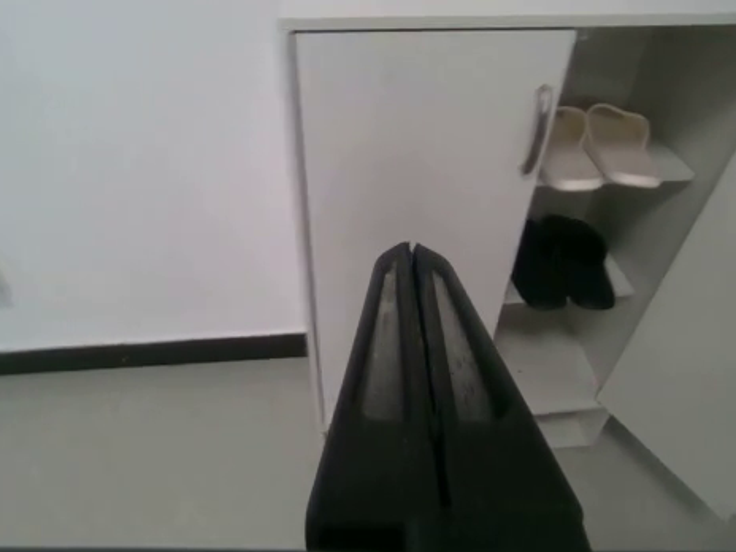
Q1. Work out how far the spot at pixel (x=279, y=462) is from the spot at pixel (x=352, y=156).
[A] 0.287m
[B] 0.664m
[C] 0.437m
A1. B

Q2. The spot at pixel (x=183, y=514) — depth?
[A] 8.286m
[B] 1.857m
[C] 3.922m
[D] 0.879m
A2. D

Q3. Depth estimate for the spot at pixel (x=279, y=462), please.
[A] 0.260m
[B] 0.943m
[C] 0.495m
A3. B

